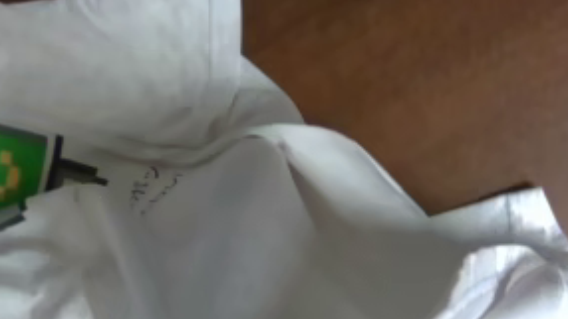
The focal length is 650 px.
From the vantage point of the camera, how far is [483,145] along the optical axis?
41.7cm

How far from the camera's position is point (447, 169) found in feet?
1.373

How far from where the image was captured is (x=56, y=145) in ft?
1.445

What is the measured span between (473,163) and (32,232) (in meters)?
0.301

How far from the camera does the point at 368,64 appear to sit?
0.424m

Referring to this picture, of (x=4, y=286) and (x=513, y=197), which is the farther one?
(x=4, y=286)

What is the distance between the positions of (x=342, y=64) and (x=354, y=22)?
27 mm

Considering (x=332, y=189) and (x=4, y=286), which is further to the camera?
(x=4, y=286)

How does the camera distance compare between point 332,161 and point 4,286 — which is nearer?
point 332,161

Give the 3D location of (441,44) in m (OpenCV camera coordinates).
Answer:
(0.096, -0.070, 0.420)

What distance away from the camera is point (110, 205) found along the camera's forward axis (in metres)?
0.425

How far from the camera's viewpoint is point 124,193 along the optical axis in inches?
16.95

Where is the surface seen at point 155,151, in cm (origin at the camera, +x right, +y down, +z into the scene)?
(-8.8, -0.5, 43.6)

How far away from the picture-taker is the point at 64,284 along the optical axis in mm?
437

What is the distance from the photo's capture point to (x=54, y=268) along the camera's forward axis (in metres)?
0.440

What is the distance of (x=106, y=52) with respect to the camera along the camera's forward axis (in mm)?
428

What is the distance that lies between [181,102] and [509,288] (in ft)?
0.765

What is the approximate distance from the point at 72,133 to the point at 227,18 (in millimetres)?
133

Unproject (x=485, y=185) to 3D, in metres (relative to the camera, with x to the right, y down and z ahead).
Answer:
(0.123, 0.017, 0.417)

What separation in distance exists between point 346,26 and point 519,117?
0.119 m

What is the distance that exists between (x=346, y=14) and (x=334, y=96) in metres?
0.052
